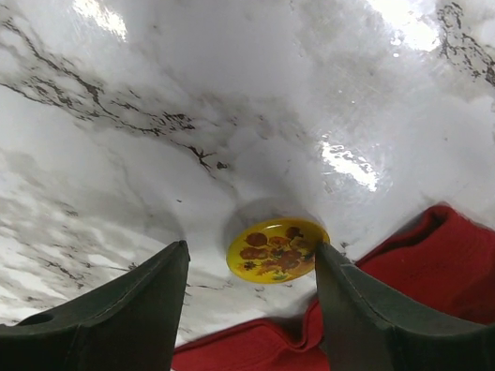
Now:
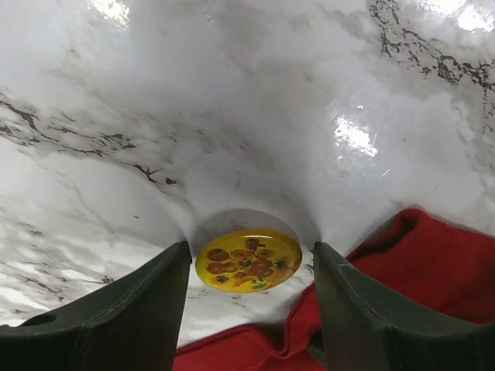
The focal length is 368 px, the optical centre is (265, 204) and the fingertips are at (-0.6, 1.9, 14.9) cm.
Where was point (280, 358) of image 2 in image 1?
[297, 351]
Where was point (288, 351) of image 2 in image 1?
[305, 344]
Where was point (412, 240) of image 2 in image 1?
[439, 235]
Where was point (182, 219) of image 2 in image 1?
[224, 205]
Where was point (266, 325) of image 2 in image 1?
[282, 320]
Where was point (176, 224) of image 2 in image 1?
[217, 210]
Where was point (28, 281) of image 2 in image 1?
[50, 265]
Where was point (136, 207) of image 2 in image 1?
[181, 190]
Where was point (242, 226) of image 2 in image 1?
[281, 215]
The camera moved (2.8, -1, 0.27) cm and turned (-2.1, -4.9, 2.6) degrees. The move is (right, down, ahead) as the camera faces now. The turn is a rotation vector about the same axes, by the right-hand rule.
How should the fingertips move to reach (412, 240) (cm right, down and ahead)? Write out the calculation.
Same point in image 1: (439, 235)
Lens distortion: small
Without the rotation = (439, 235) rotated by (2.1, 4.9, -2.6) degrees = (480, 214)
Disparity in x = 480 - 412 = 68 px
Pixels from centre = 480 - 265 = 215 px
Depth = (focal length · move right - pixels from centre · move ahead) / disparity = (368 · 2.8 - 215 · 0.27) / 68 = (1030.4 - 58.05) / 68 = 972.35 / 68 = 14.3 cm
Right of the camera = (x - centre x) · depth / focal length = (412 - 265) · 14.3 / 368 = 5.7 cm
Down from the camera = (y - centre y) · depth / focal length = (240 - 204) · 14.3 / 368 = 1.4 cm
From the fingertips = (right, down, depth) - fingertips = (5.7, 1.4, 14.3) - (-0.6, 1.9, 14.9) = (6.3, -0.5, -0.6) cm
Is that point where the fingertips would close? no
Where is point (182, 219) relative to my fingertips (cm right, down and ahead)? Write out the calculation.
Same point in image 1: (224, 205)
Lens distortion: small
Without the rotation = (224, 205) rotated by (2.1, 4.9, -2.6) degrees = (255, 193)
Disparity in x = 255 - 182 = 73 px
Pixels from centre = 255 - 265 = -10 px
Depth = (focal length · move right - pixels from centre · move ahead) / disparity = (368 · 2.8 - (-10) · 0.27) / 73 = (1030.4 - (-2.7)) / 73 = 1033.1 / 73 = 14.2 cm
Right of the camera = (x - centre x) · depth / focal length = (182 - 265) · 14.2 / 368 = -3.2 cm
Down from the camera = (y - centre y) · depth / focal length = (219 - 204) · 14.2 / 368 = 0.6 cm
From the fingertips = (right, down, depth) - fingertips = (-3.2, 0.6, 14.2) - (-0.6, 1.9, 14.9) = (-2.6, -1.3, -0.7) cm
Is that point where the fingertips would close? maybe
